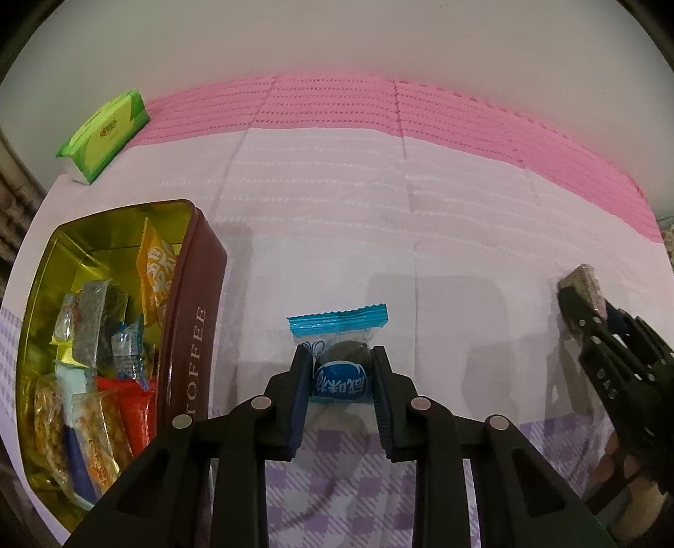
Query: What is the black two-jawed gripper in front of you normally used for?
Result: It is used for grasping and holding objects so they can be picked up and moved.
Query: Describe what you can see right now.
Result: A black gripper is at a small blue and clear wrapped snack on a table with a pink, white and purple checked covering, with an open tin of assorted wrapped snacks on the left, a green packet behind it, and another black gripper holding a small item on the right.
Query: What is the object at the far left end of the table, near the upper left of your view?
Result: It is a green and white packet that looks like a pack of tissues.
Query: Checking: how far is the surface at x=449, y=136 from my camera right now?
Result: Close to 235 millimeters.
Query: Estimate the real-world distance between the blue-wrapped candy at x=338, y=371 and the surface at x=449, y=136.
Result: ~257 millimeters
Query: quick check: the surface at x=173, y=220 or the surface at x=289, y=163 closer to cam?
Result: The surface at x=173, y=220 is in front.
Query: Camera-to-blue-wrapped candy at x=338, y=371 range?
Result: The camera is 104 millimeters from the blue-wrapped candy at x=338, y=371.
